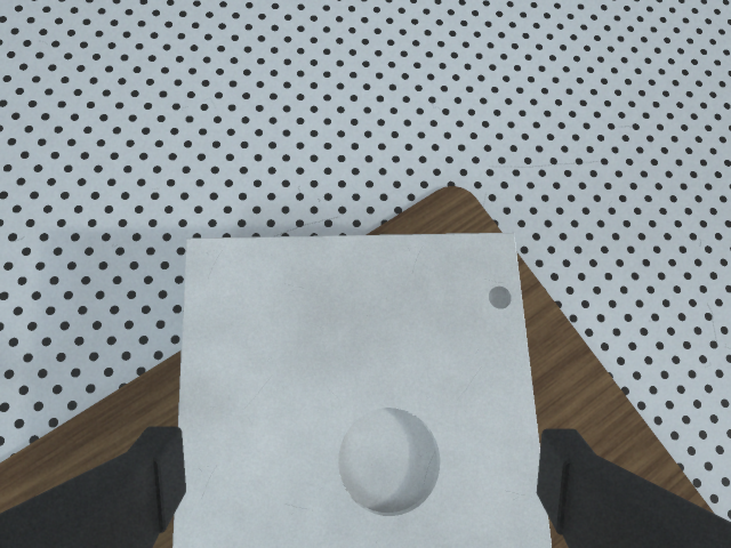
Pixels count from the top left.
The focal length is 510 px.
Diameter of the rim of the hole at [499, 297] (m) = 0.010
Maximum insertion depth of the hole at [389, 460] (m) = 0.006
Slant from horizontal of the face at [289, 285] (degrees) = 0
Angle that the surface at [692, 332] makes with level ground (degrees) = 0
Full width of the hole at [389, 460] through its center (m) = 0.041
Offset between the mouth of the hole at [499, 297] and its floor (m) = 0.005
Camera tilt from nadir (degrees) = 15
